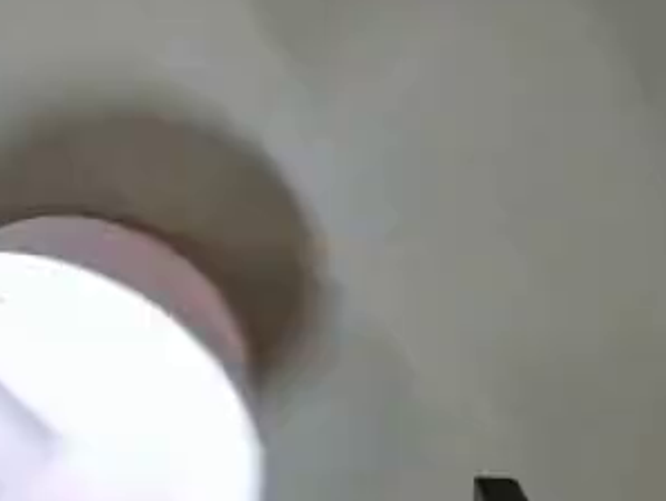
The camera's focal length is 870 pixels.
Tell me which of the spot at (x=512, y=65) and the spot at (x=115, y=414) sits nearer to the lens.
the spot at (x=512, y=65)

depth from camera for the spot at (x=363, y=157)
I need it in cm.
about 23.1 cm

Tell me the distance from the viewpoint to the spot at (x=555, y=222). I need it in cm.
about 23.5 cm

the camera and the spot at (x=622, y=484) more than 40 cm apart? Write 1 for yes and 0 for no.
0

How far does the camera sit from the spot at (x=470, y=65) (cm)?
about 21.7 cm

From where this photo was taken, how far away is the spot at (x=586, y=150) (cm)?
about 22.4 cm

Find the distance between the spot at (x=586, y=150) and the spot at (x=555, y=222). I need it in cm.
about 2.2 cm

